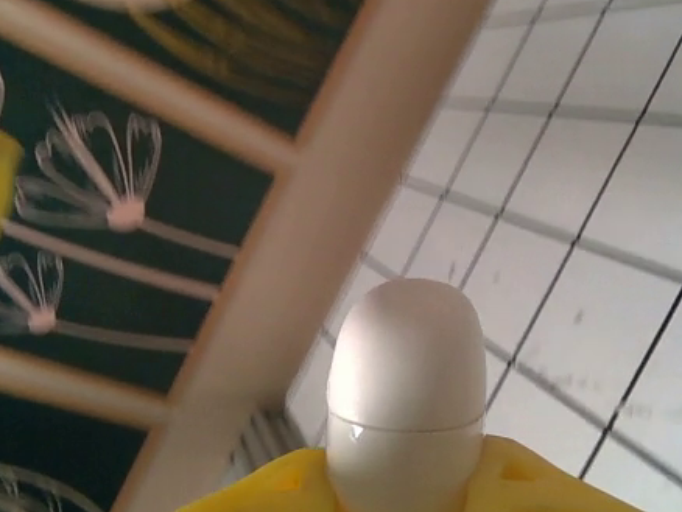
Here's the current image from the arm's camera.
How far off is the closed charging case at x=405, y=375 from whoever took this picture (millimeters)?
Roughly 77mm from the viewpoint.
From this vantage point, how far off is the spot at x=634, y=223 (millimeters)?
Roughly 398mm.
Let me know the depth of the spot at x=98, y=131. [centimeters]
About 67.5cm.
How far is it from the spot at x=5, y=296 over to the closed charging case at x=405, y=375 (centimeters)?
Around 71.1cm, point to point.
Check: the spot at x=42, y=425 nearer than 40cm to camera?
Nope
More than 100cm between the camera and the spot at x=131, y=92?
Nope
